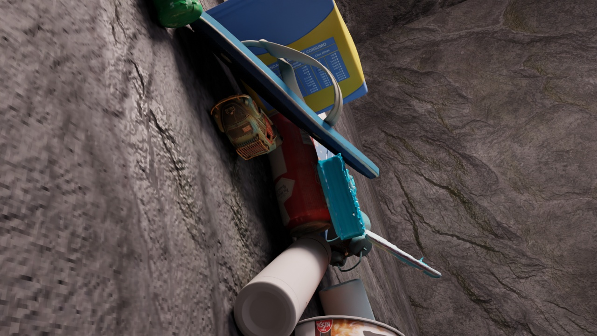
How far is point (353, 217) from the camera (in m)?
0.520
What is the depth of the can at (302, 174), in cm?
57.4
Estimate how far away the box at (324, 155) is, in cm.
68.6
